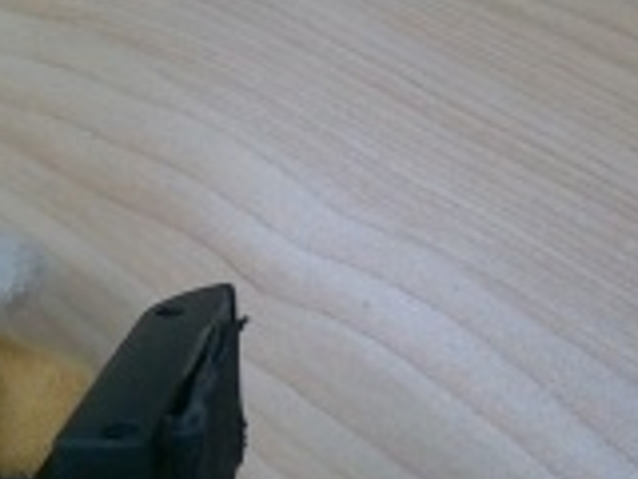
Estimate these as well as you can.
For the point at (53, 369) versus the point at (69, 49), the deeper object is the point at (69, 49).
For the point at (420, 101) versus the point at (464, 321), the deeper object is the point at (420, 101).
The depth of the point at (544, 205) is 0.201 metres.
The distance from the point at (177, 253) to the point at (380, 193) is 0.050 metres.
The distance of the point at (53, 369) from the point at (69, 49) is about 0.113 metres.
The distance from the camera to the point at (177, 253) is 0.207 metres.
